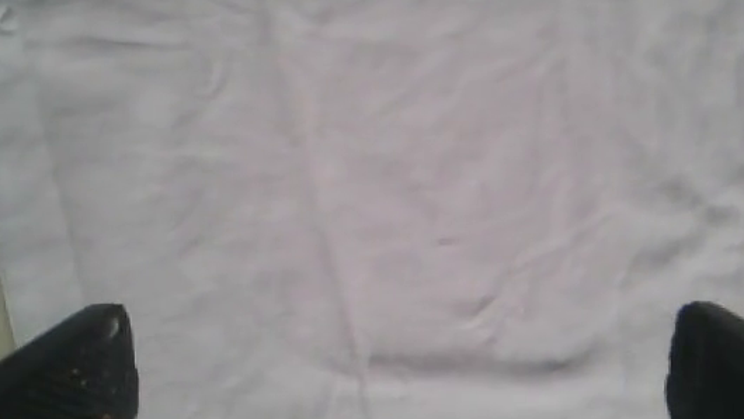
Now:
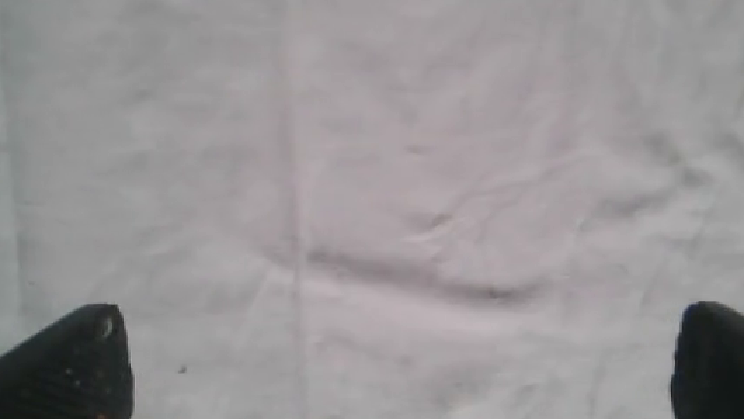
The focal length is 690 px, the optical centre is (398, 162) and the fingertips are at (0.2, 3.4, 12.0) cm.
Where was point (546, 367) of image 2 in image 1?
out of view
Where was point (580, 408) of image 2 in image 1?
out of view
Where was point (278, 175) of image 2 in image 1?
[325, 289]
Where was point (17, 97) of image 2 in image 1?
[84, 266]
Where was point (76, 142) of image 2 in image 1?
[142, 296]
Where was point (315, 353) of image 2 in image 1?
out of view
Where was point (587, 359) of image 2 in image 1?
[660, 414]
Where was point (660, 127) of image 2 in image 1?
[673, 174]
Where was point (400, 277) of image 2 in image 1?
[459, 366]
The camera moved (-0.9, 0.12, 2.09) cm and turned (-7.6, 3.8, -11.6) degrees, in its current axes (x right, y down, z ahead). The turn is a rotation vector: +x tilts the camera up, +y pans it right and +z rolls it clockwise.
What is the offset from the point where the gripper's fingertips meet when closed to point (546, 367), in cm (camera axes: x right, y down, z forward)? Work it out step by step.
In image 1: out of view, so can't triangulate
Depth ≈ 30.1 cm
Right of the camera = (x - centre x) × depth / focal length = (546 - 398) × 30.1 / 690 = 6.5 cm
Down from the camera = (y - centre y) × depth / focal length = (367 - 162) × 30.1 / 690 = 8.9 cm
From the fingertips = (right, down, depth) - fingertips = (6.5, 8.9, 30.1) - (0.2, 3.4, 12.0) = (6.3, 5.5, 18.1) cm
Between the fingers? no
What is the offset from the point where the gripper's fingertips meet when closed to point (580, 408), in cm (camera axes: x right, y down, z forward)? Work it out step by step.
In image 1: out of view, so can't triangulate
Depth ≈ 30.9 cm
Right of the camera = (x - centre x) × depth / focal length = (580 - 398) × 30.9 / 690 = 8.2 cm
Down from the camera = (y - centre y) × depth / focal length = (408 - 162) × 30.9 / 690 = 11.0 cm
From the fingertips = (right, down, depth) - fingertips = (8.2, 11.0, 30.9) - (0.2, 3.4, 12.0) = (8.0, 7.6, 18.9) cm
Between the fingers? no
